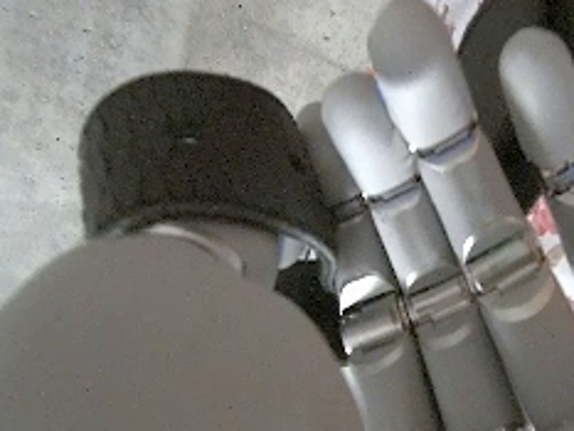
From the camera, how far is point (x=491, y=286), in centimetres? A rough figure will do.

Around 10 centimetres

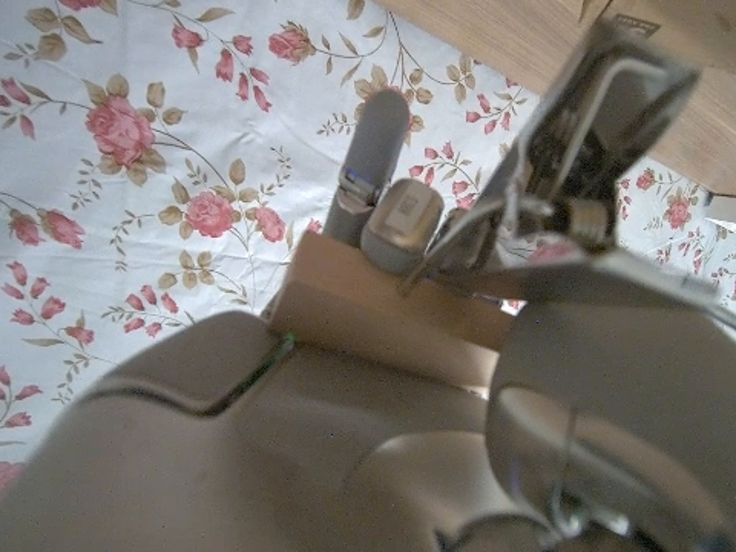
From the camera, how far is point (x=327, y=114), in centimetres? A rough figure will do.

Around 43 centimetres

